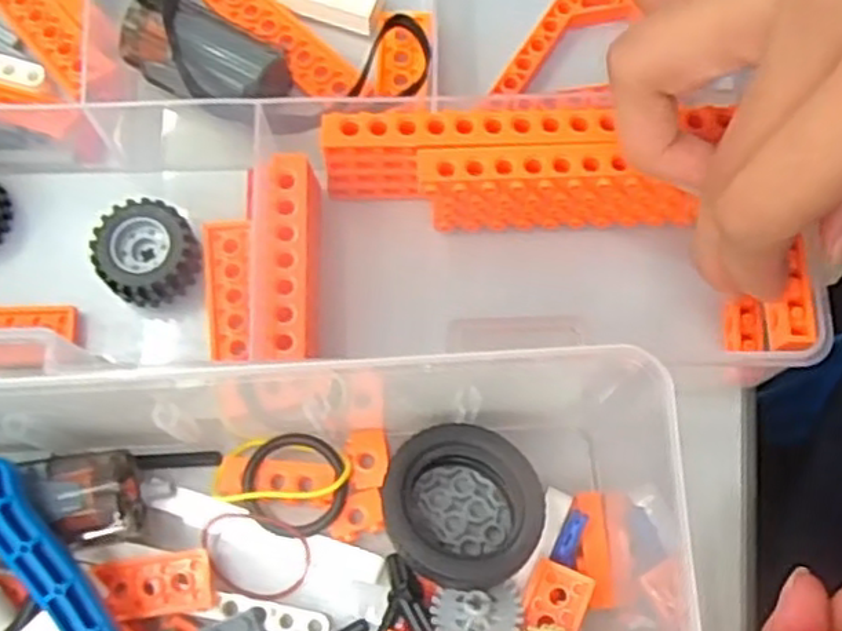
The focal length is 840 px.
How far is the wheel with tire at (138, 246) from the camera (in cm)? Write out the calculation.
Edges: (89, 252), (201, 252)
Actual size ≈ 3.4 cm
Apparent size = 201 − 89 = 112 px
Depth = focal length × actual size / apparent size = 840 × 3.4 / 112 = 25.5 cm
